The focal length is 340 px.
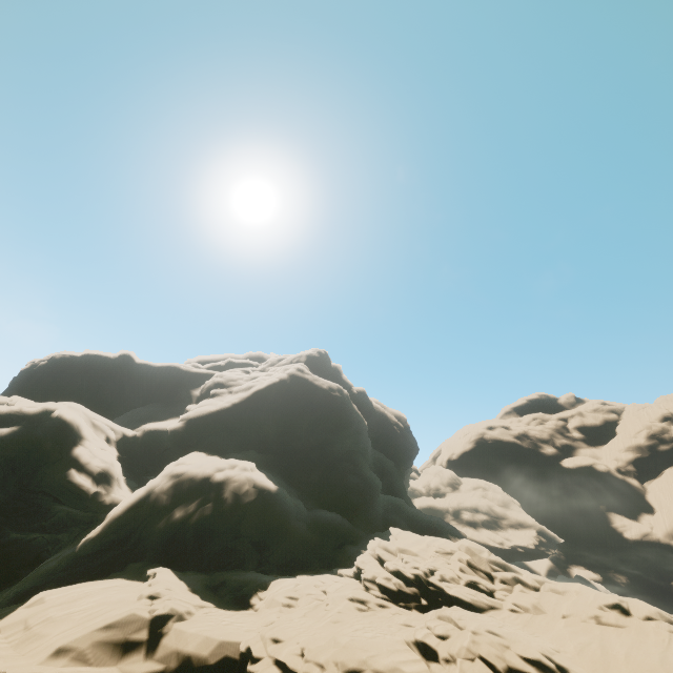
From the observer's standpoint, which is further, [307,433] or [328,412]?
[328,412]

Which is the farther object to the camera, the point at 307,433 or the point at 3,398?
the point at 307,433

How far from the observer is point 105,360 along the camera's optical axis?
1886 inches

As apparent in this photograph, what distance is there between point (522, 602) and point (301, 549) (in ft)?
51.6

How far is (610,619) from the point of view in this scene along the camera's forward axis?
12898mm

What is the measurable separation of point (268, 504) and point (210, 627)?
1066 centimetres

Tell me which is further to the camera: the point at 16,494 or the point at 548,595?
the point at 16,494

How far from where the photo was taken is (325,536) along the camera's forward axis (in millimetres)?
28078

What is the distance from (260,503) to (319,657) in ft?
47.8

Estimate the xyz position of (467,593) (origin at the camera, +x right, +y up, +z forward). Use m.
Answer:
(6.29, -12.34, 16.16)

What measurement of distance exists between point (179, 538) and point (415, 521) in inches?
1240

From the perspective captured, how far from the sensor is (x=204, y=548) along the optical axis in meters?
20.8

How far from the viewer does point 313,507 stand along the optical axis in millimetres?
31750

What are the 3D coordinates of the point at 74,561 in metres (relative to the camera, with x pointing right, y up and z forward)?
(-14.91, -12.76, 19.12)

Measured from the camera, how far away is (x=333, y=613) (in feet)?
49.2

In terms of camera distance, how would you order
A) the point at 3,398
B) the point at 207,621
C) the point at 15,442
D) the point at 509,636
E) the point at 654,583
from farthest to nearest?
1. the point at 654,583
2. the point at 3,398
3. the point at 15,442
4. the point at 207,621
5. the point at 509,636

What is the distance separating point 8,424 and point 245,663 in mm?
24245

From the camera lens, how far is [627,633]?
39.8 ft

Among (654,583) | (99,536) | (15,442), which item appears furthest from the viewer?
(654,583)

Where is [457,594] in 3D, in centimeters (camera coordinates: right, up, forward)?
(572, -1215, 1584)

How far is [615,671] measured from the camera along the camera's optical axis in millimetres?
10352

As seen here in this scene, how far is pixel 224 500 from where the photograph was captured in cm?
2281

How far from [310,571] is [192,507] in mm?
10002
